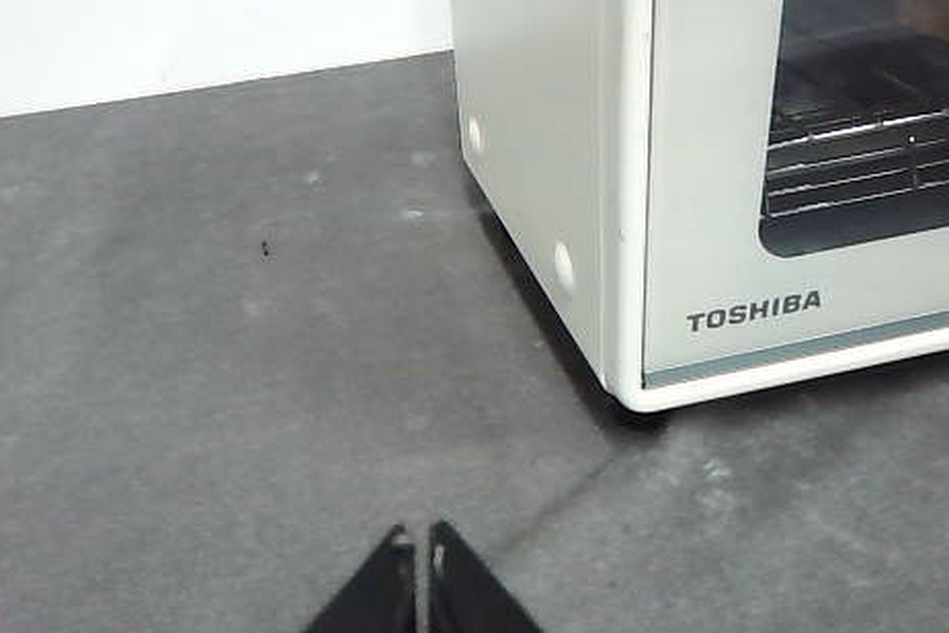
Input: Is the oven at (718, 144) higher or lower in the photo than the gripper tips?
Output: higher
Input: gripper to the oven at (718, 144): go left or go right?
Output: right
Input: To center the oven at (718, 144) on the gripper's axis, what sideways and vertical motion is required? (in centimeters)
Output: right 8 centimeters and up 3 centimeters
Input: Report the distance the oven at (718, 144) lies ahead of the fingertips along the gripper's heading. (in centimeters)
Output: about 13 centimeters
